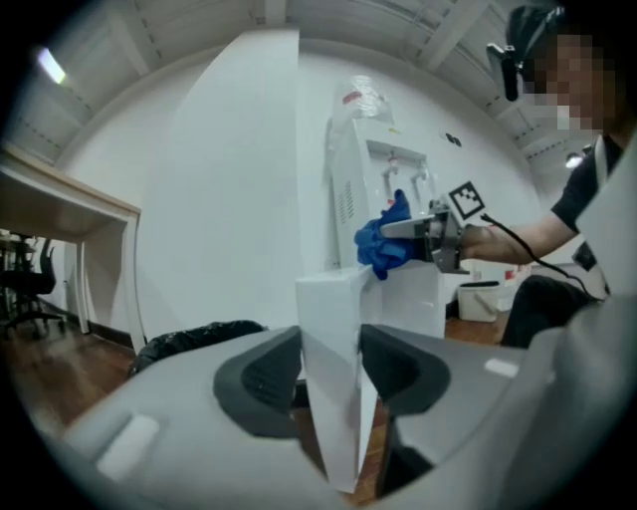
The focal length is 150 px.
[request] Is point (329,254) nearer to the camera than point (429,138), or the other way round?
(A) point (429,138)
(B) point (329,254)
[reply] B
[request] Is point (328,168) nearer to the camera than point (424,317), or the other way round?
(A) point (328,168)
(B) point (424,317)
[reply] B
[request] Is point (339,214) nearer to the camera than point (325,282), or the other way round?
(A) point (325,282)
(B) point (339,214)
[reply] A
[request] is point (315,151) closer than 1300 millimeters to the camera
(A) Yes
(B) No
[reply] A
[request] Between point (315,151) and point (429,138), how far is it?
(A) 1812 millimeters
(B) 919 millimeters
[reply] B
